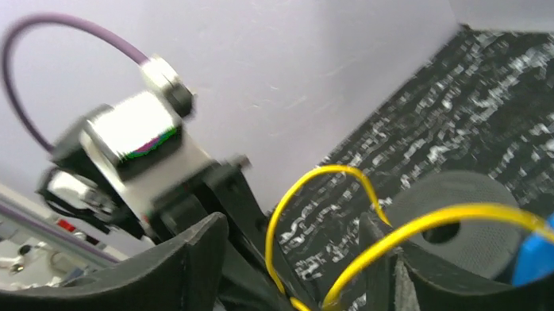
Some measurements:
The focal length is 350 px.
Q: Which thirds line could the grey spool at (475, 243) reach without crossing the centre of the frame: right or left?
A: right
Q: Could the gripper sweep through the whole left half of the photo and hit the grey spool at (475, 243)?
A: no
